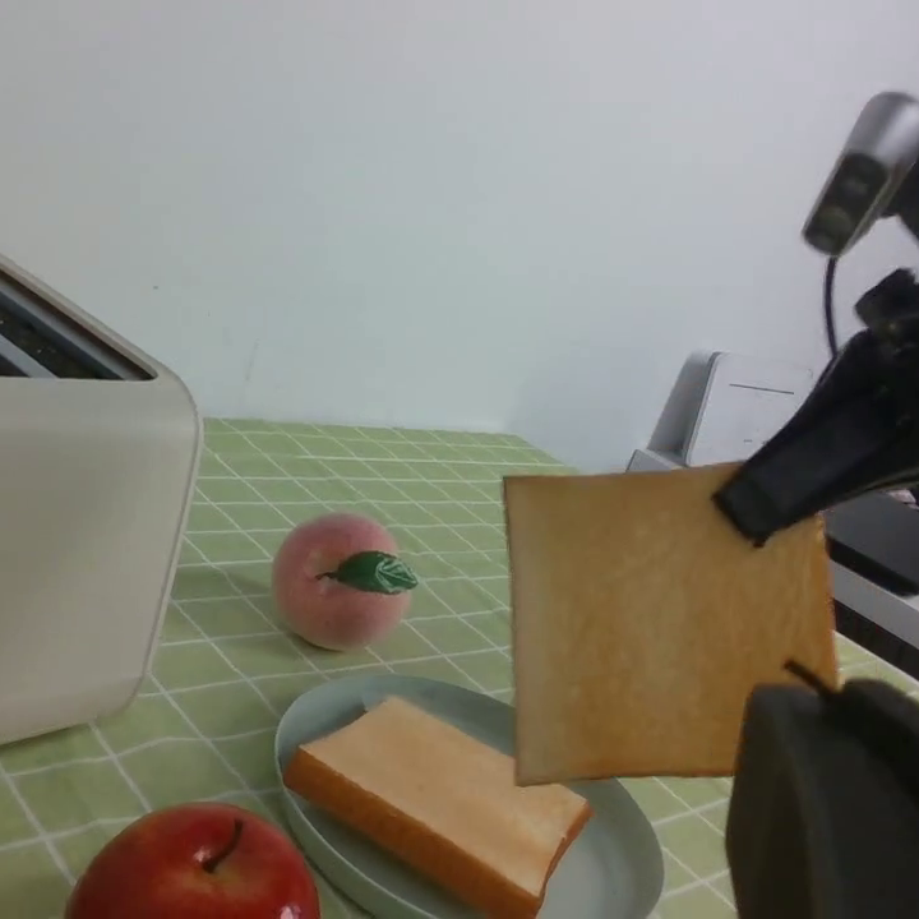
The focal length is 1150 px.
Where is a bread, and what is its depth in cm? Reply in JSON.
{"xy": [401, 776], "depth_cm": 49.7}
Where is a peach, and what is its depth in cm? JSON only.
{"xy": [345, 582], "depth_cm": 62.2}
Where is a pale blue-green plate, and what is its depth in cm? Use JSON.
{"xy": [617, 878], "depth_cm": 53.1}
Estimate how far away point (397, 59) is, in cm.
90.9
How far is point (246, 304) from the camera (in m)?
0.932
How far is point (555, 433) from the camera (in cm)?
129.7
